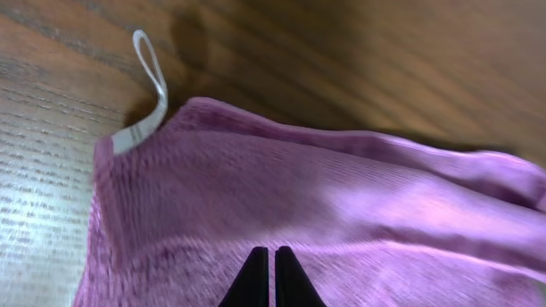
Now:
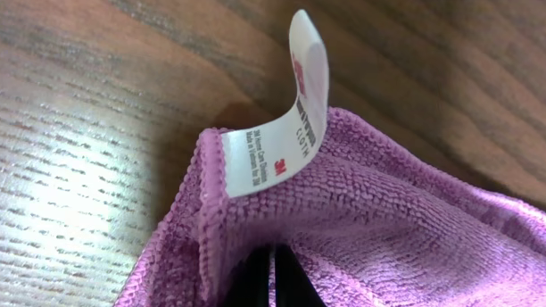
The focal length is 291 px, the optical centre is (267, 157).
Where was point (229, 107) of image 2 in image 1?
[136, 102]
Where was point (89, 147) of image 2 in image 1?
[25, 137]
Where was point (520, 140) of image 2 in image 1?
[364, 116]
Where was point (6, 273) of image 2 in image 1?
out of view
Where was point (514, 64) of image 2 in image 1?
[348, 63]
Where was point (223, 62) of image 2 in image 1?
[127, 70]
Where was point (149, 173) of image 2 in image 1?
[76, 155]
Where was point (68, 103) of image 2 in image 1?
[4, 104]
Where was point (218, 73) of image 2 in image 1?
[124, 78]
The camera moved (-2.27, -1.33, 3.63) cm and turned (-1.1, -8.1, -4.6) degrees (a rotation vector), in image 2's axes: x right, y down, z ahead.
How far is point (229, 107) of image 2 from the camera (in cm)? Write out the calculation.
In image 1: (136, 102)
Lens distortion: small
With the camera's turn undone = (136, 102) rotated by (1.1, 8.1, 4.6) degrees = (187, 91)
Parallax in x = 187 − 229 = -42 px
Pixels from centre = 187 − 267 = -80 px
Depth = (focal length × move right − pixels from centre × move ahead) ÷ parallax = (291 × (-2.27) − (-80) × 3.63) ÷ (-42) = (-660.57 − (-290.4)) ÷ (-42) = -370.17 ÷ (-42) = 8.8 cm
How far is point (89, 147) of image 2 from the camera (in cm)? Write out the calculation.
In image 1: (25, 137)
Lens distortion: small
With the camera's turn undone = (25, 137) rotated by (1.1, 8.1, 4.6) degrees = (89, 118)
Parallax in y = 118 − 147 = -29 px
Pixels from centre = 118 − 157 = -39 px
Depth = (focal length × move down − pixels from centre × move ahead) ÷ parallax = (291 × (-1.33) − (-39) × 3.63) ÷ (-29) = (-387.03 − (-141.57)) ÷ (-29) = -245.46 ÷ (-29) = 8.5 cm
